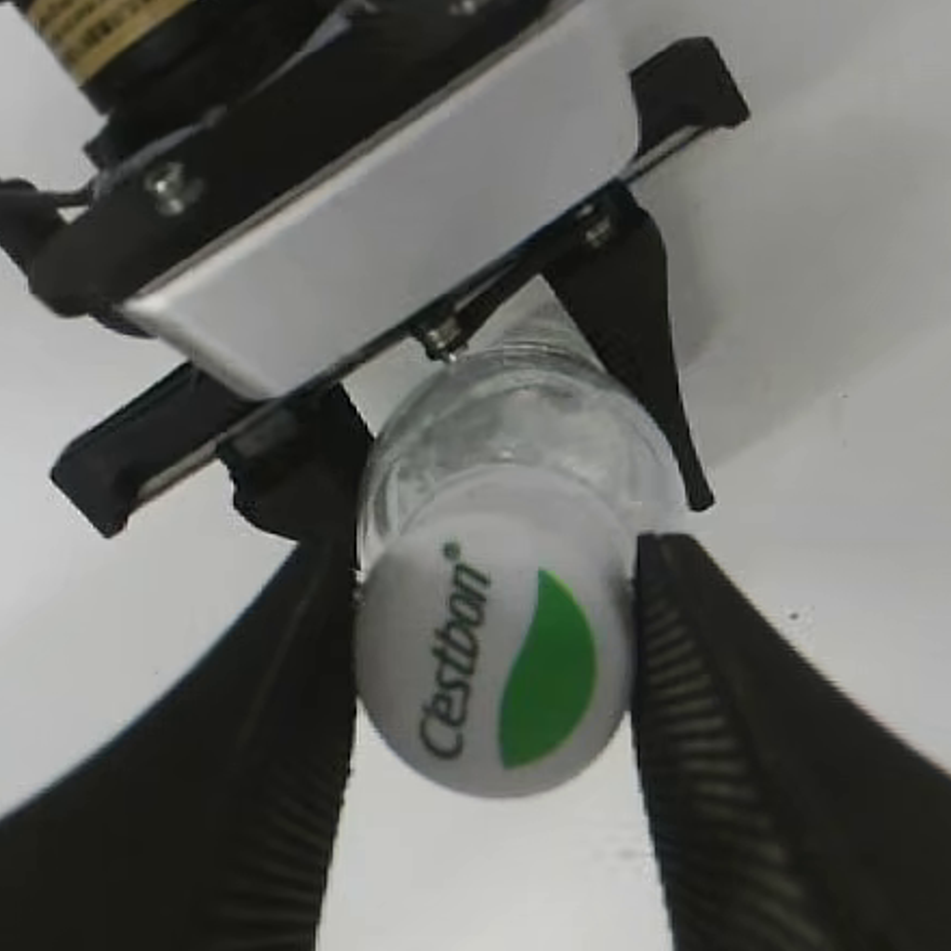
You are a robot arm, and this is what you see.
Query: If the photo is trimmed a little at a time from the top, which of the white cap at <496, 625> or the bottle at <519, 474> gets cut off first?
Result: the bottle
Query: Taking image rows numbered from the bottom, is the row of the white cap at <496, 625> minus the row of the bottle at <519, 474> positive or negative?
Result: negative
